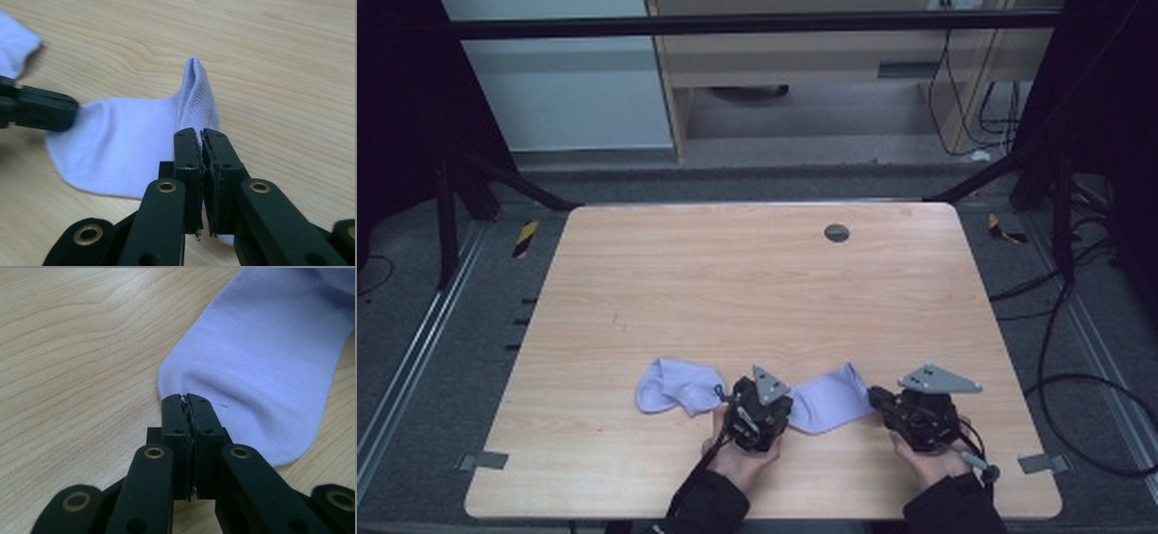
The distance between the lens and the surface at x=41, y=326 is 135 mm.
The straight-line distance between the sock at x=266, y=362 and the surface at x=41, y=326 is 128 mm.
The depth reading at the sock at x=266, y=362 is 125 mm.
